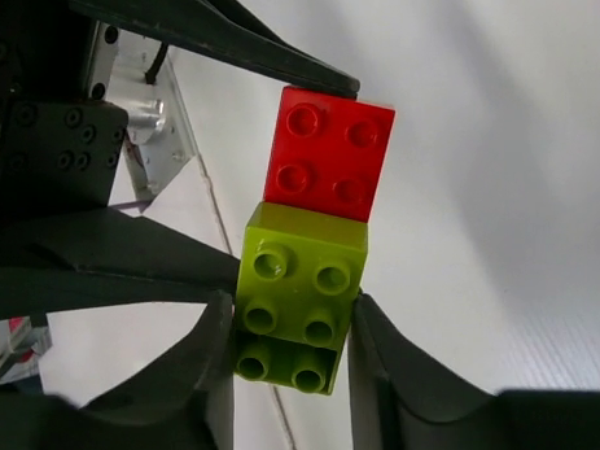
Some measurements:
Question: How far away does the spot at pixel 592,16 sit from the point where this was shot (inches)?
Answer: 9.6

Question: Identify whichever of the spot at pixel 537,349 and the spot at pixel 407,275 lies farther from the camera.
Answer: spot at pixel 407,275

Question: From this vantage point, how far off is the spot at pixel 428,35 (inches)?
Answer: 12.2

